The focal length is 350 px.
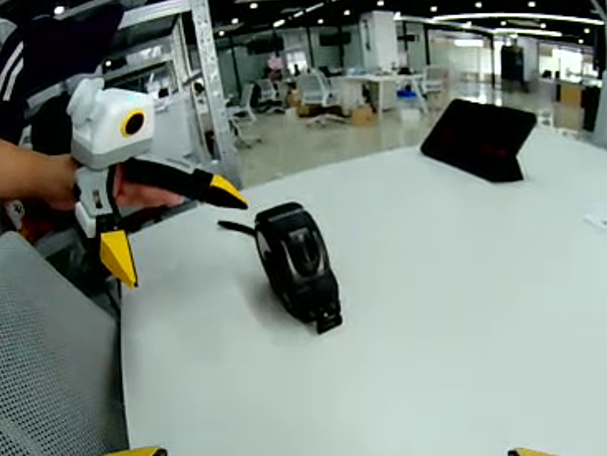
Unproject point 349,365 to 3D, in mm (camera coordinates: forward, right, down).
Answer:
(235, 32, 98)

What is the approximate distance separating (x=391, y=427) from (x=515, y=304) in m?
0.158

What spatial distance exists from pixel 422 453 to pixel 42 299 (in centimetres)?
33.7

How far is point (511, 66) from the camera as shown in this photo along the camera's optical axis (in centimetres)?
455.2

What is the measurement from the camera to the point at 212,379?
0.243 meters

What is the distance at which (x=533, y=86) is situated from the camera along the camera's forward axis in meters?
4.433

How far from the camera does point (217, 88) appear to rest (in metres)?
0.935

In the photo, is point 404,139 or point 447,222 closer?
point 447,222

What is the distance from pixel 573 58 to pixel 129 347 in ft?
20.646

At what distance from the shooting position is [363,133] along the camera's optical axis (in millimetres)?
3665

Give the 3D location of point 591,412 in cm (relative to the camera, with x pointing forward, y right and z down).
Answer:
(14.9, 19.0, 11.5)

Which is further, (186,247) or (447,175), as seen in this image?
(447,175)

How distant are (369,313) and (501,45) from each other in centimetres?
609.9

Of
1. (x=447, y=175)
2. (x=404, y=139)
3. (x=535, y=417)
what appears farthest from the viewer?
(x=404, y=139)

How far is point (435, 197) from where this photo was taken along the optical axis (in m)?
0.463

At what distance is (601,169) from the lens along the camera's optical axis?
0.522m

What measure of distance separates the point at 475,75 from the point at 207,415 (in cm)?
599.5

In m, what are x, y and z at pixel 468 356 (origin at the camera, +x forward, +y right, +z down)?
(0.220, 0.119, 0.090)

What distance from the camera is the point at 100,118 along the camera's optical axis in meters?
0.259

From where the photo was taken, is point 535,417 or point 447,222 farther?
point 447,222

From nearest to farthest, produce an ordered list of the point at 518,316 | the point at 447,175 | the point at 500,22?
the point at 518,316 < the point at 447,175 < the point at 500,22

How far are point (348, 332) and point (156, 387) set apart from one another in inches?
6.38

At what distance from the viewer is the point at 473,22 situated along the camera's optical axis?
4.693 meters
